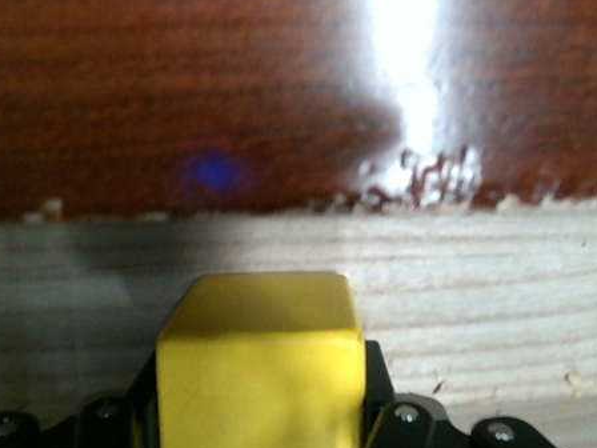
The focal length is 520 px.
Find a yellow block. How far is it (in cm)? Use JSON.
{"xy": [260, 355], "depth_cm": 11.8}
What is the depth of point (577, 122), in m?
0.084
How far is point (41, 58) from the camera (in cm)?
7.4
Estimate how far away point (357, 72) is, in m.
0.079
